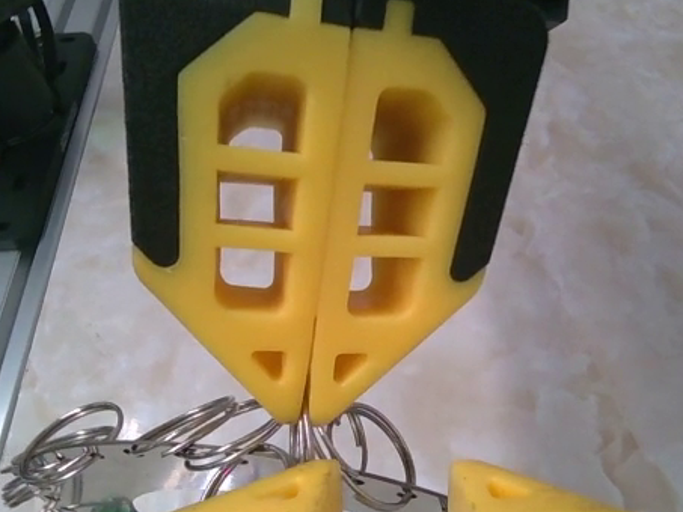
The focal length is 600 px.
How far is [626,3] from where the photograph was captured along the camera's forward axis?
48.2 cm

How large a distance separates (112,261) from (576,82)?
1.092ft

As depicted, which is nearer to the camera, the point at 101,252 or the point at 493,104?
the point at 493,104

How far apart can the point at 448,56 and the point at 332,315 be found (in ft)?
0.130

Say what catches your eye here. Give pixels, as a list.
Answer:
- flat metal ring (382,488)

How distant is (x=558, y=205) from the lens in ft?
1.137

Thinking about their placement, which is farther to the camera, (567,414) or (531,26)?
(567,414)

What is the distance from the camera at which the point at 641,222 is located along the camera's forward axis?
0.336 m

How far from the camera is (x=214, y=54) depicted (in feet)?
0.233

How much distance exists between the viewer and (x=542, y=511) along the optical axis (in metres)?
0.070

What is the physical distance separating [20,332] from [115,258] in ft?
0.192

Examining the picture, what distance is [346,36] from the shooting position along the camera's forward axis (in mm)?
72

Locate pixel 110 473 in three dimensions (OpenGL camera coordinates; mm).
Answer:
(-50, -48, -132)

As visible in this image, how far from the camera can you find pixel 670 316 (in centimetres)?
29.6

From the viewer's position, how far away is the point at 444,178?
0.268ft

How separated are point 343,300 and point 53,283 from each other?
0.283 m

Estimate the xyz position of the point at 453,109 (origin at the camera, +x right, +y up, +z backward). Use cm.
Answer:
(1.5, 1.9, -7.8)
